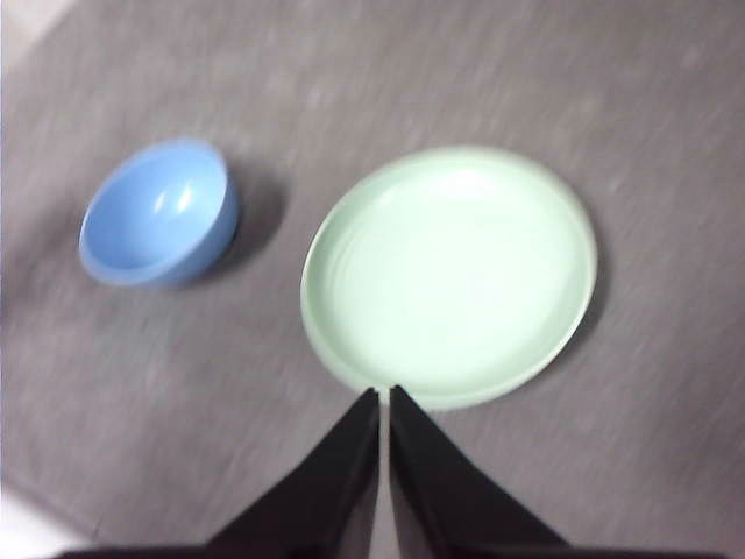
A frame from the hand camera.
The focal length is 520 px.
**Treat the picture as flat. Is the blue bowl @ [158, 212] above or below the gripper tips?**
The blue bowl @ [158, 212] appears above the gripper tips in the picture.

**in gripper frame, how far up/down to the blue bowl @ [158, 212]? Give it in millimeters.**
It's 48mm down in the gripper's frame.

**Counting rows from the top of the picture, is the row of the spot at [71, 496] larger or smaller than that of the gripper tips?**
The row number is larger for the spot at [71, 496].

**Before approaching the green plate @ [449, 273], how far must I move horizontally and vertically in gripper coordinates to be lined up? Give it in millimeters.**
You'd move 49mm right and 62mm down.

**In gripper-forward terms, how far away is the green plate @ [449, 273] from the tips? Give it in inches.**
9.9in ahead.

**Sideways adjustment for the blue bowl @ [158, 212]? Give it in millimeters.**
206mm left, more or less.

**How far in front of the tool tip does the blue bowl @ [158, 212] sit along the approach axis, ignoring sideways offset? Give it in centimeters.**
37.1cm along the approach axis.

